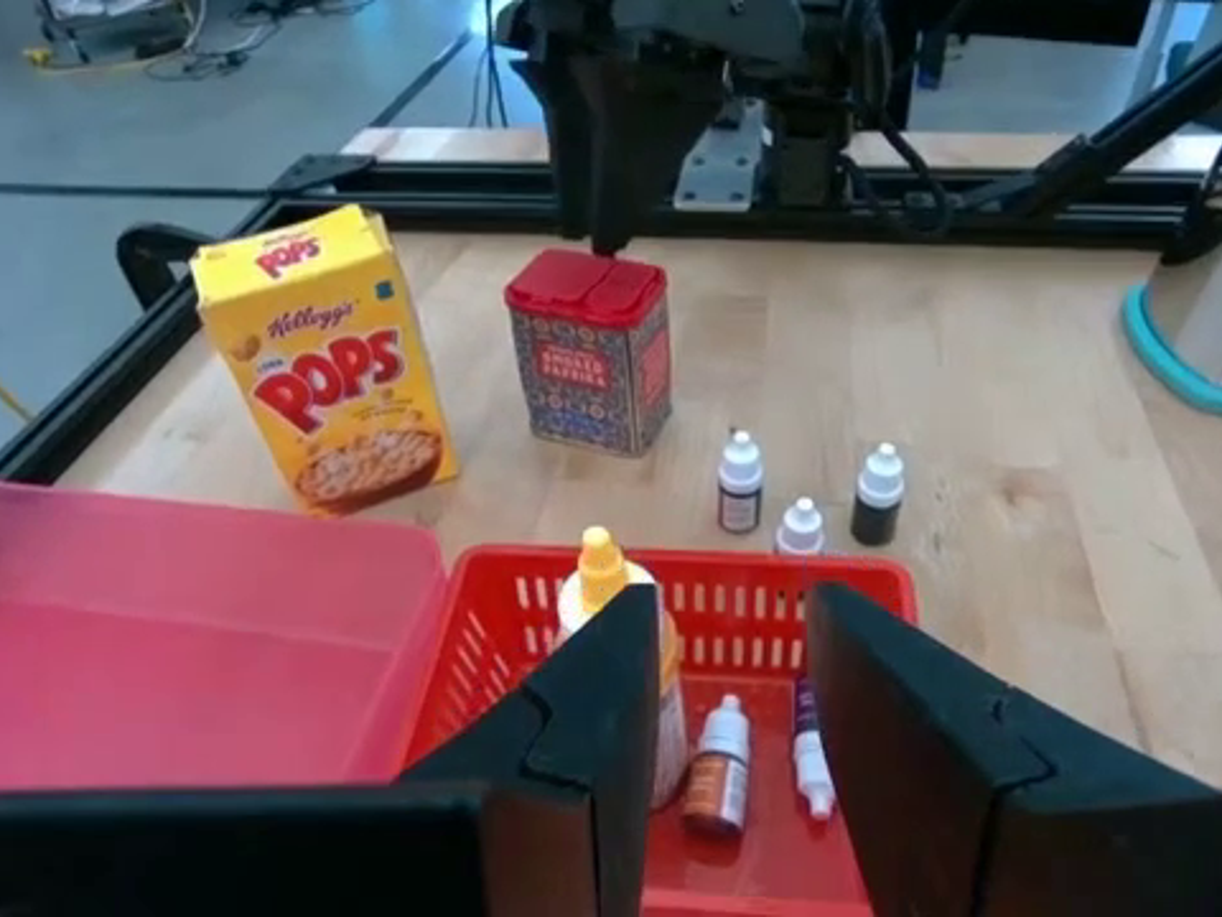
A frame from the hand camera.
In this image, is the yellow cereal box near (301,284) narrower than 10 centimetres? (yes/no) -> yes
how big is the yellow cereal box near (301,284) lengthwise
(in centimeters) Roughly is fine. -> 12 centimetres
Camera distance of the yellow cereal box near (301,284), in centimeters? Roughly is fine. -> 30 centimetres
